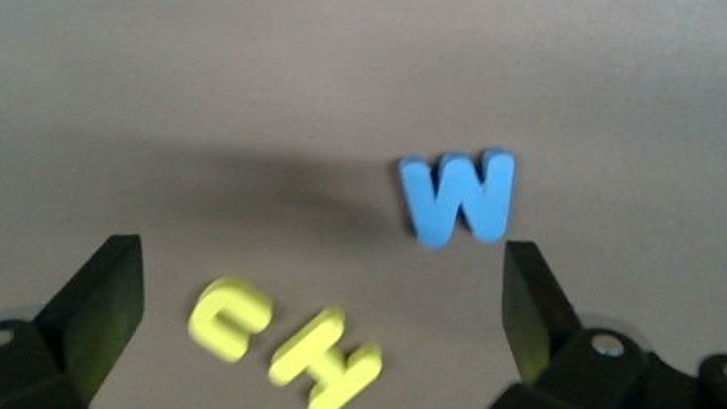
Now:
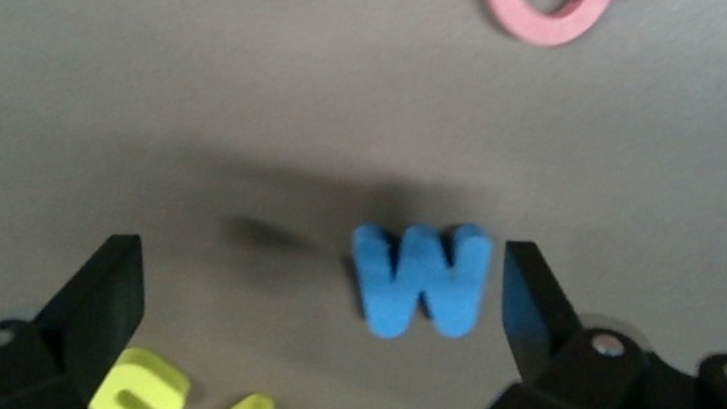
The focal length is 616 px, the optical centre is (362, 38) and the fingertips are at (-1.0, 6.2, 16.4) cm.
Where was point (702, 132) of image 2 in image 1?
[681, 52]
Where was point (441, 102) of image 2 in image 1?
[460, 46]
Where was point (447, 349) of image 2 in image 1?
[486, 252]
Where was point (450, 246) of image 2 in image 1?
[481, 165]
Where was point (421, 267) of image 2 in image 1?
[458, 185]
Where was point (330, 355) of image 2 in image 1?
[387, 266]
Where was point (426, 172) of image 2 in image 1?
[454, 106]
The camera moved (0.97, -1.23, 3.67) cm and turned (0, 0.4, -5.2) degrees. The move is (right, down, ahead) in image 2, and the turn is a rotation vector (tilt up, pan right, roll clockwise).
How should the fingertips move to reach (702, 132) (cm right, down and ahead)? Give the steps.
Match in image 1: (681, 52)
Lens distortion: small
With the camera's turn undone = (681, 52) rotated by (0, -0.4, 5.2) degrees = (673, 81)
Parallax in y = 81 − 132 = -51 px
Pixels from centre = 81 − 38 = 43 px
Depth = (focal length × move down − pixels from centre × move ahead) / parallax = (616 × (-1.23) − 43 × 3.67) / (-51) = (-757.68 − 157.81) / (-51) = -915.49 / (-51) = 18.0 cm
Right of the camera = (x − centre x) × depth / focal length = (702 − 362) × 18.0 / 616 = 9.9 cm
Down from the camera = (y − centre y) × depth / focal length = (132 − 38) × 18.0 / 616 = 2.7 cm
From the fingertips = (right, down, depth) − fingertips = (9.9, 2.7, 18.0) − (-1.0, 6.2, 16.4) = (10.9, -3.5, 1.6) cm
Between the fingers? no
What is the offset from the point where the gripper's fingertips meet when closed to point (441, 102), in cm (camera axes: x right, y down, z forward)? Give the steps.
Match in image 1: (460, 46)
Lens distortion: small
With the camera's turn undone = (460, 46) rotated by (0, -0.4, 5.2) degrees = (454, 55)
Parallax in y = 55 − 102 = -47 px
Pixels from centre = 55 − 38 = 17 px
Depth = (focal length × move down − pixels from centre × move ahead) / parallax = (616 × (-1.23) − 17 × 3.67) / (-47) = (-757.68 − 62.39) / (-47) = -820.07 / (-47) = 17.4 cm
Right of the camera = (x − centre x) × depth / focal length = (441 − 362) × 17.4 / 616 = 2.2 cm
Down from the camera = (y − centre y) × depth / focal length = (102 − 38) × 17.4 / 616 = 1.8 cm
From the fingertips = (right, down, depth) − fingertips = (2.2, 1.8, 17.4) − (-1.0, 6.2, 16.4) = (3.2, -4.4, 1.0) cm
Between the fingers? no
